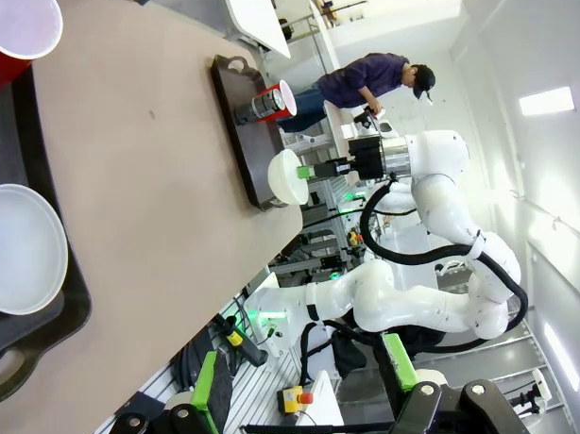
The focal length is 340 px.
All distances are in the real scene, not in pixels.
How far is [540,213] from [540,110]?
1.069 metres

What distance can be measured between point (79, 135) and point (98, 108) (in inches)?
2.71

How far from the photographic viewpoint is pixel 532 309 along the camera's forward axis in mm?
3354

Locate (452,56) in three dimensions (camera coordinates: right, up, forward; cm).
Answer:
(206.3, 203.9, 366.6)

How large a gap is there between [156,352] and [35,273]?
0.260m

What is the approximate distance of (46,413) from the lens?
260mm

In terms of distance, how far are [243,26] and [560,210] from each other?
3.268m

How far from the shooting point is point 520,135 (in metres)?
3.030

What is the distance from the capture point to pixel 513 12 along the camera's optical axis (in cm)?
242.3

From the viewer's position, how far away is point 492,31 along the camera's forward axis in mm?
2897

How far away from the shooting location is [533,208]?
10.035ft

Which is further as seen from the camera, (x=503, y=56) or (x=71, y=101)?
(x=503, y=56)

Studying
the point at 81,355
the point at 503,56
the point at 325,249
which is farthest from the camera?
the point at 503,56

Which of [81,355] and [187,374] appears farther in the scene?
[187,374]

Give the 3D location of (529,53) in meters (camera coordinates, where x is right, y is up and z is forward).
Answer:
(2.306, 1.586, 2.445)

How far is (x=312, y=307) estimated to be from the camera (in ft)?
2.918

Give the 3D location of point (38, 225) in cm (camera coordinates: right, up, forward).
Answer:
(-25.9, -0.7, 28.7)

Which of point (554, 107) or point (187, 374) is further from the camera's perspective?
point (554, 107)

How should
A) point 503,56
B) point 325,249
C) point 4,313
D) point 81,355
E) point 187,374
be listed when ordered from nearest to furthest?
1. point 4,313
2. point 81,355
3. point 187,374
4. point 325,249
5. point 503,56

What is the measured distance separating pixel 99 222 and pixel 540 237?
3.906m

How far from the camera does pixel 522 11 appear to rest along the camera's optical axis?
2278 millimetres

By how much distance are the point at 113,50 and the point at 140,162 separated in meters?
0.210

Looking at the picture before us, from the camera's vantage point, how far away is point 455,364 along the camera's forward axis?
10.421 ft
